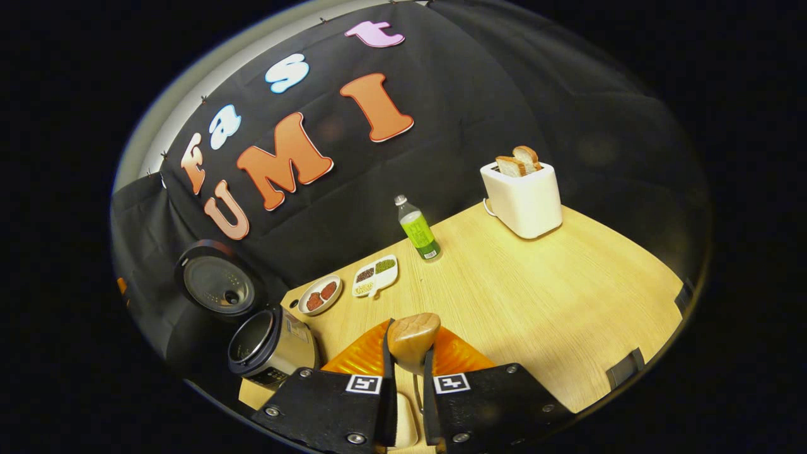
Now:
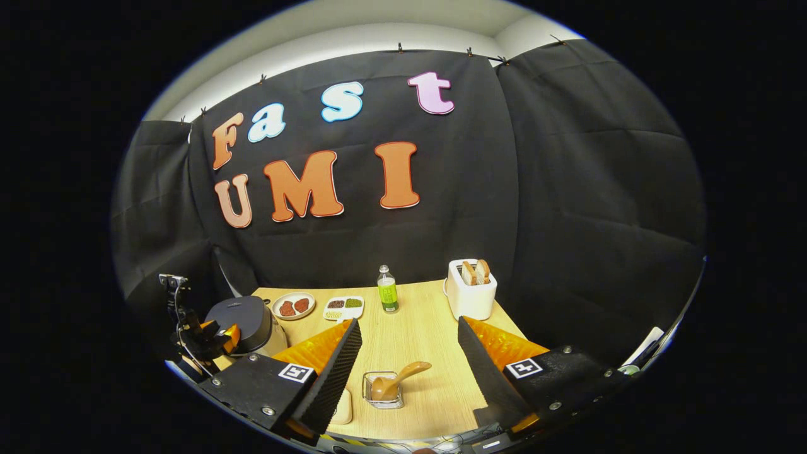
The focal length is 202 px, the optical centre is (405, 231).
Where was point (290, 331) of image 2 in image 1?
[321, 327]
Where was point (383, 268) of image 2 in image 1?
[399, 200]
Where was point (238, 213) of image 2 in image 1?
[235, 222]
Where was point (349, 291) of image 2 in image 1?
[378, 254]
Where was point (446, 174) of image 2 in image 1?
[429, 89]
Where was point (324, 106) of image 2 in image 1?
[271, 83]
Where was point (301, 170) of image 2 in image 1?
[272, 146]
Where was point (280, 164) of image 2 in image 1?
[250, 150]
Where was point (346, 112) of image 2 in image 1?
[295, 77]
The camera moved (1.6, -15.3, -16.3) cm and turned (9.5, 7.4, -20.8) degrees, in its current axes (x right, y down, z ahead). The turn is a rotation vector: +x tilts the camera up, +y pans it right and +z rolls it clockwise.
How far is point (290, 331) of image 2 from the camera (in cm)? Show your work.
Same point in image 1: (321, 327)
Lens distortion: too large to triangulate
Depth by eye ~ 57.3 cm
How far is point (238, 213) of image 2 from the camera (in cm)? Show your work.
Same point in image 1: (235, 222)
Lens distortion: too large to triangulate
Depth by eye ~ 81.4 cm
